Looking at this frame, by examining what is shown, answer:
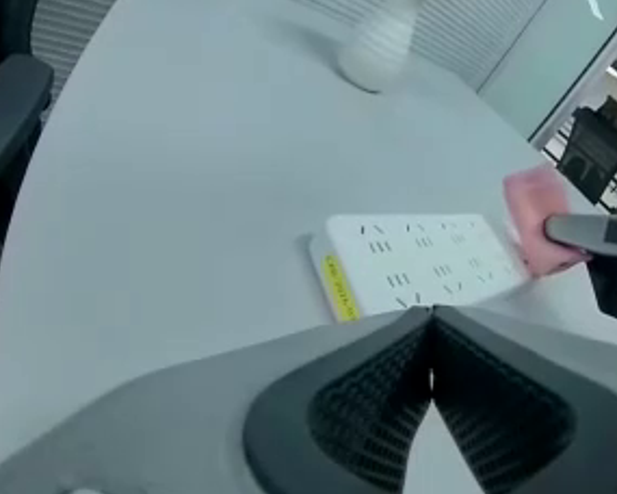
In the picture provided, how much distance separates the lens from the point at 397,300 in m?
0.19

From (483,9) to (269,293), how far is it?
119.1cm

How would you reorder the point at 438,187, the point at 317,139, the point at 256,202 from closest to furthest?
1. the point at 256,202
2. the point at 317,139
3. the point at 438,187

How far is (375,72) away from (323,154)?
23.3 cm

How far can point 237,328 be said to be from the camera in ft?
0.58

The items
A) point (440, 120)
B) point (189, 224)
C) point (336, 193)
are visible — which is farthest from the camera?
point (440, 120)

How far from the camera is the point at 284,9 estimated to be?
1.950ft

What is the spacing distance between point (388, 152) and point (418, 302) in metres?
0.23

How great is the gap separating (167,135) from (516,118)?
6.162ft

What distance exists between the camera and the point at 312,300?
0.672 ft

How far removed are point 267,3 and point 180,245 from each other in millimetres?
603

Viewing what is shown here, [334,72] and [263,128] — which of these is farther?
[334,72]

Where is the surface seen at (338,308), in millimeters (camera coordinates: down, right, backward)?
(35, 16, -196)

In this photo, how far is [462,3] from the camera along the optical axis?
78.1 centimetres

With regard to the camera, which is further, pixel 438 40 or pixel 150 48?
pixel 438 40

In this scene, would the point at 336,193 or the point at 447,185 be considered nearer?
the point at 336,193

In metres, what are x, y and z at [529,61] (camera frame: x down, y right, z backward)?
(-0.875, 1.029, -1.149)

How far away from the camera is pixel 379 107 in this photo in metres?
0.45

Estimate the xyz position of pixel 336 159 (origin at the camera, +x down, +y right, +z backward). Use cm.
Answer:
(-8.3, 2.4, -31.4)

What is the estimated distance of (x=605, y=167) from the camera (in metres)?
1.37

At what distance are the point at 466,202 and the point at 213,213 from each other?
0.940ft

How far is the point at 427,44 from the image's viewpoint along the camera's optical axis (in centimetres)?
89.2

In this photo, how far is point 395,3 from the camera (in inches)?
14.84
